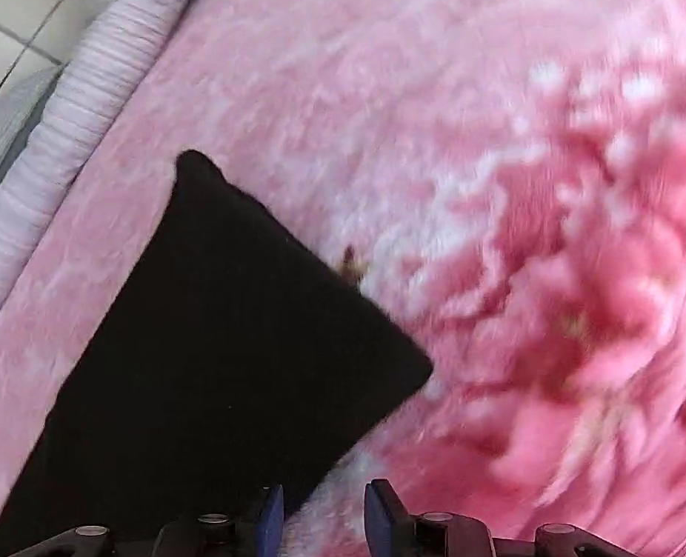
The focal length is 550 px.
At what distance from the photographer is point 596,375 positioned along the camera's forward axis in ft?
0.501

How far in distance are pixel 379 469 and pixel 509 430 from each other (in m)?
0.049

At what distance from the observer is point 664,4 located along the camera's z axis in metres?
0.187

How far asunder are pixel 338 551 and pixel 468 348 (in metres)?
0.085

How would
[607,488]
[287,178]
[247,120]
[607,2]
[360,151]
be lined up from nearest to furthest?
1. [607,488]
2. [607,2]
3. [360,151]
4. [287,178]
5. [247,120]

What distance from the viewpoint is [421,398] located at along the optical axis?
0.185 meters

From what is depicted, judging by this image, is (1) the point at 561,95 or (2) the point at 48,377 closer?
(1) the point at 561,95

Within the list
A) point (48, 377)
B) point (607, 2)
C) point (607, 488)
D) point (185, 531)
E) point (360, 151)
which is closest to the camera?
point (185, 531)

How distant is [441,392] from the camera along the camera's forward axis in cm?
18.1

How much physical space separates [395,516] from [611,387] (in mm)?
91

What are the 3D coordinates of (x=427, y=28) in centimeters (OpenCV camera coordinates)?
(5.1, -15.0, 30.1)

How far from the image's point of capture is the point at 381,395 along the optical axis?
0.643 ft

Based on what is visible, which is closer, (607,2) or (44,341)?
(607,2)

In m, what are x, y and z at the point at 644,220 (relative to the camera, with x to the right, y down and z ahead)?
(0.097, -0.022, 0.159)

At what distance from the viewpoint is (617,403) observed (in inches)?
6.25

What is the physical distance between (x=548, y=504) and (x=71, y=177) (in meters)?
0.868

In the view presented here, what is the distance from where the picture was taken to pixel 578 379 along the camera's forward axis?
15.5cm

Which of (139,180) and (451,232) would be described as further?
(139,180)

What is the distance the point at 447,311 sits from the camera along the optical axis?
0.194 meters

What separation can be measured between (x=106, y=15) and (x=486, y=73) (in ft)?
2.498

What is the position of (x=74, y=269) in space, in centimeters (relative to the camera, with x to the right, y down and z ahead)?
(-32.6, -1.9, 61.7)

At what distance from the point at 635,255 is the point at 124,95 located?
840 mm

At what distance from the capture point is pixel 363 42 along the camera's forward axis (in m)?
0.351
